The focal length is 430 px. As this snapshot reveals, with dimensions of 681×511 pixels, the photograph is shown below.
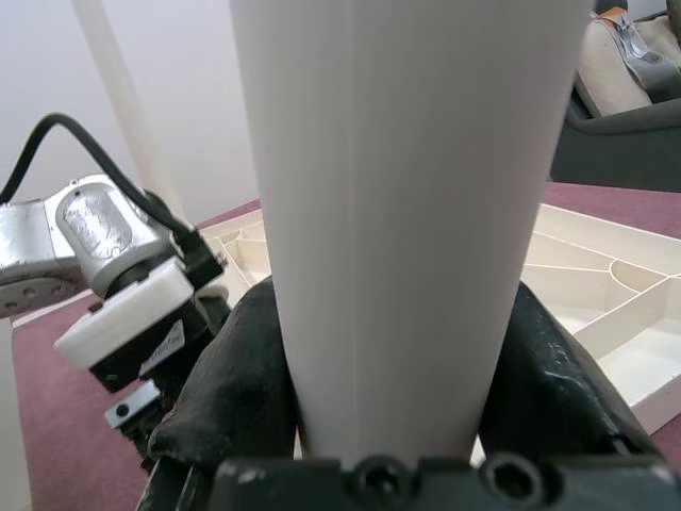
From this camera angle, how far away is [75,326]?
18.3cm

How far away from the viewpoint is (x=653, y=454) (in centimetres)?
6.3

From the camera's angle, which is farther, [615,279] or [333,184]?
[615,279]

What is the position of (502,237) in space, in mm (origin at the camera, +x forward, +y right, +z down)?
(66, 25, -2)

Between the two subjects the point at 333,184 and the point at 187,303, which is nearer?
the point at 333,184

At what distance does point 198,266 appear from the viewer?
8.16 inches

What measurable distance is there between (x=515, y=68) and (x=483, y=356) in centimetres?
3.9

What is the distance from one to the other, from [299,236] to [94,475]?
0.280 m

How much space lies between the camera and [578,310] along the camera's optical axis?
304 mm

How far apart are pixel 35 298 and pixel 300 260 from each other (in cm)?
23.0

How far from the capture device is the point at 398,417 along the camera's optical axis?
6.1 centimetres

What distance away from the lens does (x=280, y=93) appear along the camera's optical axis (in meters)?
0.062

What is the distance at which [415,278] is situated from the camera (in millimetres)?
63

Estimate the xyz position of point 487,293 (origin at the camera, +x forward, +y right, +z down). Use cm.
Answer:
(6.1, 2.1, 0.6)

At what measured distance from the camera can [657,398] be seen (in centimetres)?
22.1

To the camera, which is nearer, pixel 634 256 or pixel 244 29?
pixel 244 29

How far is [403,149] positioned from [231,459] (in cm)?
5.2

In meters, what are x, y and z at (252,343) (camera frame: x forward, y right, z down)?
(0.064, -0.013, 0.014)

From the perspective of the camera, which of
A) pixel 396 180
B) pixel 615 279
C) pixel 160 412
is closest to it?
pixel 396 180

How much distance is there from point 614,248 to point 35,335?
21.70 inches

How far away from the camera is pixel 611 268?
1.007ft

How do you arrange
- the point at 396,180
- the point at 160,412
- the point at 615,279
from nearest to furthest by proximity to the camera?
the point at 396,180 → the point at 160,412 → the point at 615,279

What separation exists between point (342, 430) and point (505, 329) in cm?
2.9
